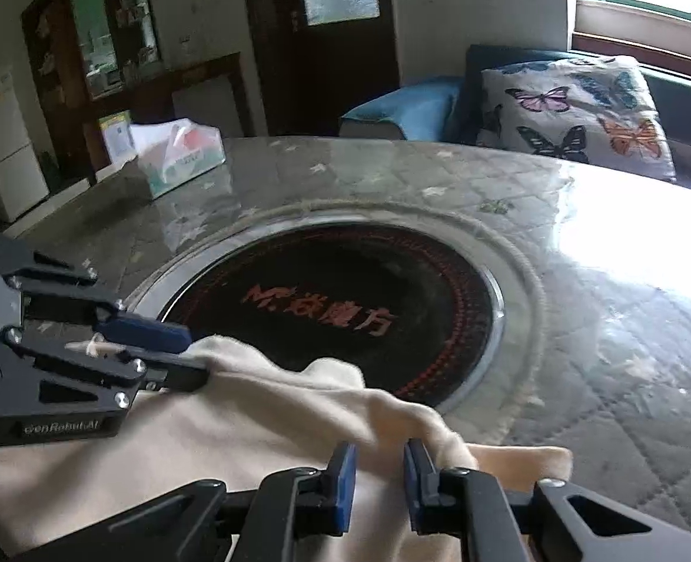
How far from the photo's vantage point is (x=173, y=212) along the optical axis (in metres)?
0.47

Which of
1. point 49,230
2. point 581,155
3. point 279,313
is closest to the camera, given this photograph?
point 279,313

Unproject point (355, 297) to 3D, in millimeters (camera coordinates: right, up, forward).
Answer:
(7, -11, 295)

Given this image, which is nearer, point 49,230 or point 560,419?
point 560,419

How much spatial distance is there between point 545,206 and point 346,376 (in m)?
0.26

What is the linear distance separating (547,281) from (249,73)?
8.133 feet

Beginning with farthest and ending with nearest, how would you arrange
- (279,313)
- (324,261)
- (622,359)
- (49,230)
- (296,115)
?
(296,115), (49,230), (324,261), (279,313), (622,359)

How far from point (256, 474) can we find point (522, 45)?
194.3 centimetres

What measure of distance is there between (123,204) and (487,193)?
459 mm

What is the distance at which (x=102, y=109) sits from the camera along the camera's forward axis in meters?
2.09

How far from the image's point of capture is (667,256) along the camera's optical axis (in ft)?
0.93

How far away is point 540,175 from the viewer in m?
0.43

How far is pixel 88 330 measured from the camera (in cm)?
31.4

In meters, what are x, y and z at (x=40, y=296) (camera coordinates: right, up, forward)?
(-0.151, -0.001, 0.179)

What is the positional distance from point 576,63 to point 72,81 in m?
4.36

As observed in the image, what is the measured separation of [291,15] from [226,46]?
415 mm

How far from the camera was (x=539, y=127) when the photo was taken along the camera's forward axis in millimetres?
1250

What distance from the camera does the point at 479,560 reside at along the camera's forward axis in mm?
54

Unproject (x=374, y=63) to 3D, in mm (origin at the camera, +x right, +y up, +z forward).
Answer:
(129, 1157, 2116)

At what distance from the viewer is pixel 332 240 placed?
14.24 inches

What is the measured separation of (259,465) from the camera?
15.9cm

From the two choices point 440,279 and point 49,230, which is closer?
point 440,279
